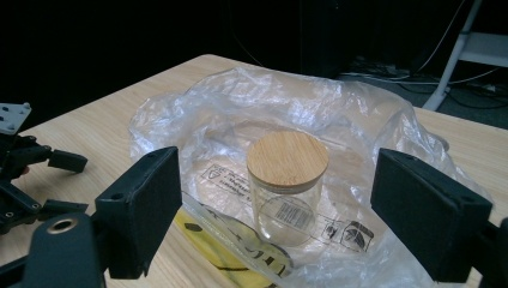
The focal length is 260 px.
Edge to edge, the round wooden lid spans 6.5 cm.
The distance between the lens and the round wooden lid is 21.5 cm.
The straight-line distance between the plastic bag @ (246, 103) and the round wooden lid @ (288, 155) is 13.5 cm.
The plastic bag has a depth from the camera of 33.0 cm.
